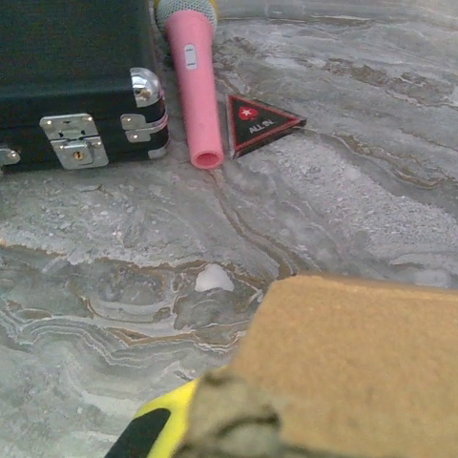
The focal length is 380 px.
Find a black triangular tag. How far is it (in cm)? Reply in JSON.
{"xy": [259, 123], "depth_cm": 27.9}
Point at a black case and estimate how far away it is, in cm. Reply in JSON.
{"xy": [68, 95], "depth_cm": 19.8}
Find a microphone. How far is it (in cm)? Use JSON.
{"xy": [186, 21], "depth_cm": 28.6}
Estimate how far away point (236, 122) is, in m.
0.277
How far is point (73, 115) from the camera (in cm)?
20.2
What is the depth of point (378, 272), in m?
0.230
